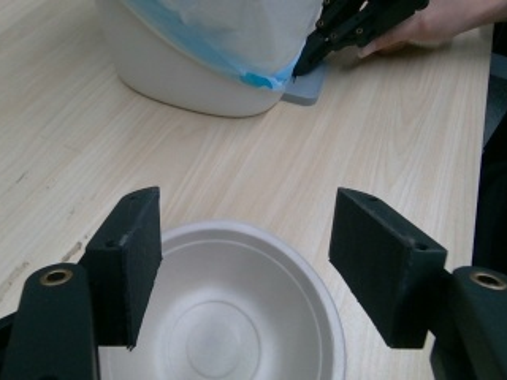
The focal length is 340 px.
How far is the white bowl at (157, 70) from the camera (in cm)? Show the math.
Actual span ≈ 14.6 cm
Opposite edges: (104, 33), (251, 115)
Apparent span = √((251 - 104)² + (115 - 33)²) = 168 px
Depth = focal length × actual span / apparent span = 340 × 14.6 / 168 = 29.5 cm
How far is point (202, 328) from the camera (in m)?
0.220
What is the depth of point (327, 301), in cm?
18.8
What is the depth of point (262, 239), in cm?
20.8
